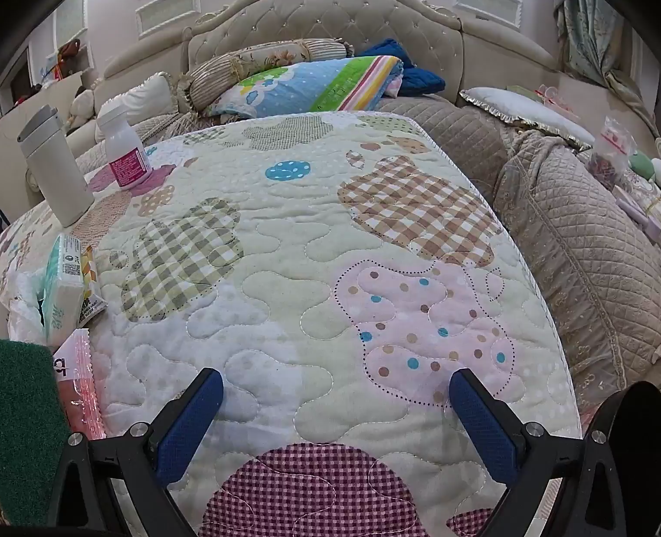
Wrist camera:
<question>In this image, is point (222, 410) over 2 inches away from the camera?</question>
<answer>yes</answer>
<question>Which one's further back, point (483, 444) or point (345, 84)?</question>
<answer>point (345, 84)</answer>
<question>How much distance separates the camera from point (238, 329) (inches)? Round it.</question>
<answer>5</answer>
